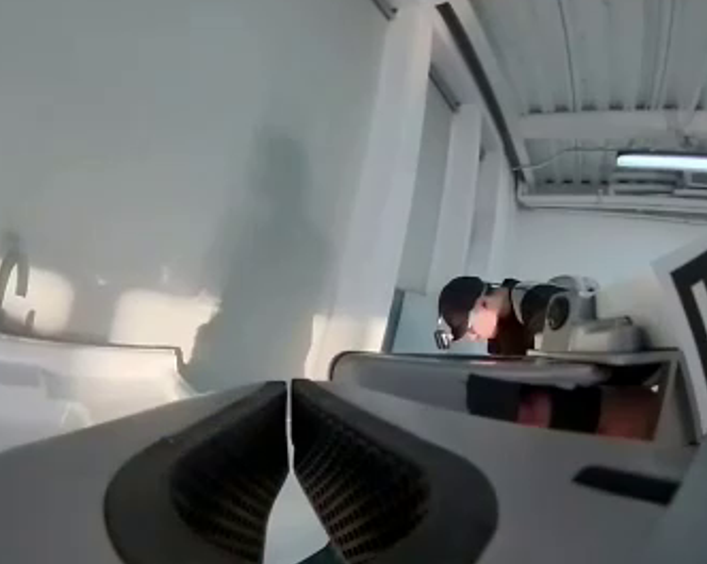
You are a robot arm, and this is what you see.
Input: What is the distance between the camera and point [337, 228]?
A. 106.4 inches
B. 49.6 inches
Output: B
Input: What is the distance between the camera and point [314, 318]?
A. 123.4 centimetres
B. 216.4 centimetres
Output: A
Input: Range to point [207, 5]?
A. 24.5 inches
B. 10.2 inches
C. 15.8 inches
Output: A
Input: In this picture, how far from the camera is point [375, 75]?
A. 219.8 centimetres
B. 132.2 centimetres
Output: B
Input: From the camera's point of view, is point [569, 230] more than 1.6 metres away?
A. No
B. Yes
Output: B
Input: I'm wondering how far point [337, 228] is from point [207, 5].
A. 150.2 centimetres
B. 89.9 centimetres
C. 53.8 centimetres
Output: B
